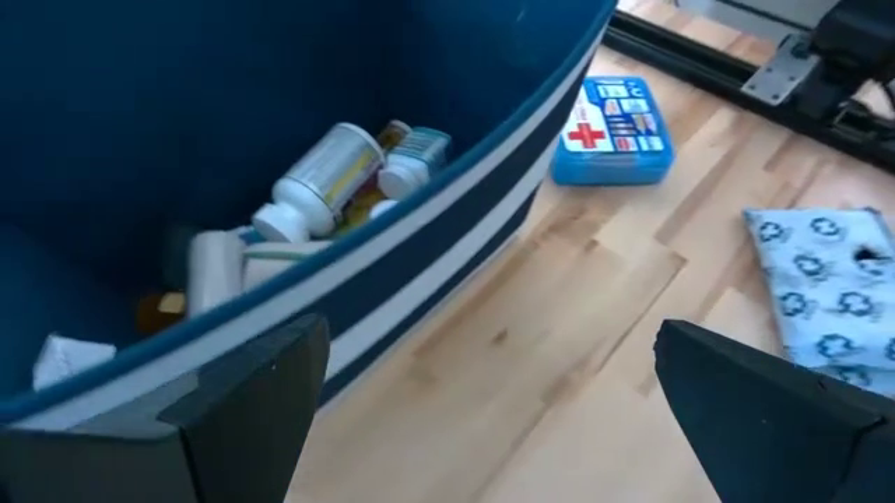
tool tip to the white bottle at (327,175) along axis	31 centimeters.
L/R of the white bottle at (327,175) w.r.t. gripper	Left.
